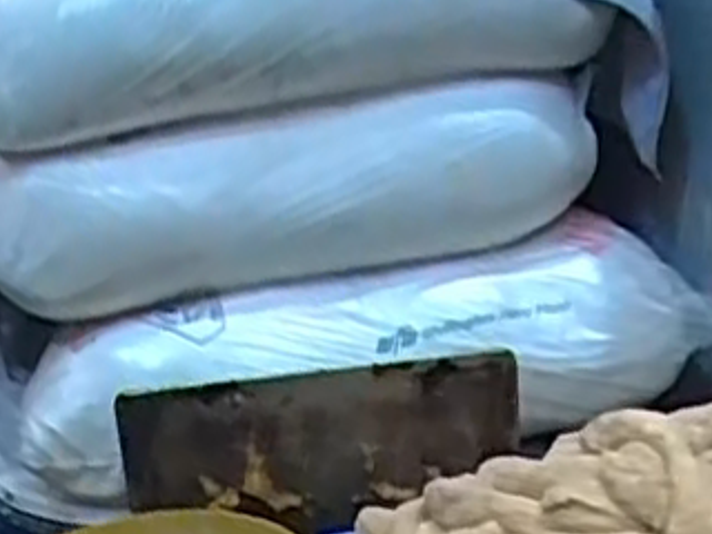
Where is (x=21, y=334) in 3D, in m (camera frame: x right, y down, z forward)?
(-0.313, 0.064, 1.212)

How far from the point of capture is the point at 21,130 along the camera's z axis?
3.439 feet

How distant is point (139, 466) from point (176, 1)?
393mm

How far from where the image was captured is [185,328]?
1125 mm

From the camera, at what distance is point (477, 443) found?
1.17 m

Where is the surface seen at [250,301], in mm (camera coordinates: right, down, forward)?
(-91, 30, 1131)

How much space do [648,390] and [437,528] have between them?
0.32m

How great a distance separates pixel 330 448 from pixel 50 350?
0.26m

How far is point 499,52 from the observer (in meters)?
1.16

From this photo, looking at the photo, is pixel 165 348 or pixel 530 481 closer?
pixel 530 481

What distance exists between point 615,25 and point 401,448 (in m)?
0.40

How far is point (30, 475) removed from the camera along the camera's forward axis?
3.718ft

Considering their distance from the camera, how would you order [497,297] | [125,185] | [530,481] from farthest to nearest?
1. [497,297]
2. [125,185]
3. [530,481]

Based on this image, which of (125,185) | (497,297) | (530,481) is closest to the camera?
(530,481)

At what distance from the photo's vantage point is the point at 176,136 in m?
1.12

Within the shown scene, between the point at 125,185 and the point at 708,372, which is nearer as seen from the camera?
the point at 125,185

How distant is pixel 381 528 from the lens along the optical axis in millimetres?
1036

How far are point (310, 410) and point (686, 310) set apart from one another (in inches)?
13.36

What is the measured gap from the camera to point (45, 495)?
1138mm

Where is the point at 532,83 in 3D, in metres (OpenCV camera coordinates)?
(0.151, -0.158, 1.138)

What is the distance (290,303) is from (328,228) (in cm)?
9.7

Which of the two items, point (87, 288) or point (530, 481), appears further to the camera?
point (87, 288)

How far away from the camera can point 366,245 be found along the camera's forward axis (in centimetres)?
109.0
